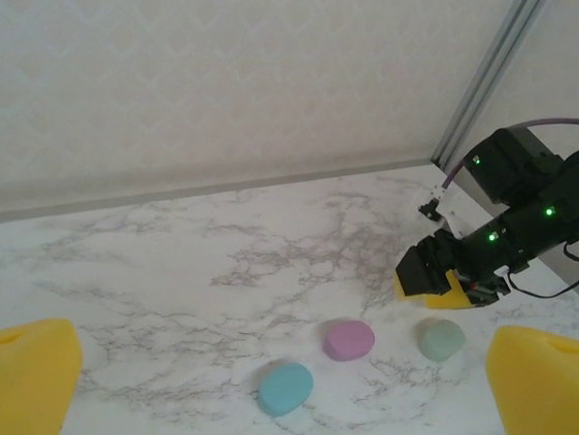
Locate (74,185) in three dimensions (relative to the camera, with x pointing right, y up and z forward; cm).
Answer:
(-30.3, 4.6, 55.5)

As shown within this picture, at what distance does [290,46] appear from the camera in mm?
557

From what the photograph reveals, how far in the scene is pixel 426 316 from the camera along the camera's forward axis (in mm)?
543

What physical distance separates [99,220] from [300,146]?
348 mm

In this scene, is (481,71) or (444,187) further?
(481,71)

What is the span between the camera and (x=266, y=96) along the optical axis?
1.963ft

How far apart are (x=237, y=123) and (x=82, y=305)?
1.085 ft

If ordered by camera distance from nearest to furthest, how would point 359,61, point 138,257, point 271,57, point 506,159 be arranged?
point 506,159 → point 138,257 → point 271,57 → point 359,61

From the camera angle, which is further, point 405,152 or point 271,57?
point 405,152

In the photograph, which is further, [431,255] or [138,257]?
[138,257]

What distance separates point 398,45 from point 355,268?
1.190ft

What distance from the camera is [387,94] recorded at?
2.340ft

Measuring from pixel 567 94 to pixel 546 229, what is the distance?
1.403ft

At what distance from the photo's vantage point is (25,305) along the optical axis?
0.426 metres

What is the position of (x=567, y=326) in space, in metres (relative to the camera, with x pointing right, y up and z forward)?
(0.406, -0.159, 0.591)

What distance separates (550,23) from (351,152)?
0.393 meters

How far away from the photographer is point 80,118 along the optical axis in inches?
19.39

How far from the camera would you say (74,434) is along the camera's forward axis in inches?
13.75

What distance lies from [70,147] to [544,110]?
30.42 inches

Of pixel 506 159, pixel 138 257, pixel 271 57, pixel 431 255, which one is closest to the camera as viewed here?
pixel 506 159

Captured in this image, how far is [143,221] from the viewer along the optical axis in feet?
1.827

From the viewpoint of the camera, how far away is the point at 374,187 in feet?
2.459

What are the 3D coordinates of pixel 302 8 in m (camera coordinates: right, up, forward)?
(0.017, 0.274, 0.527)
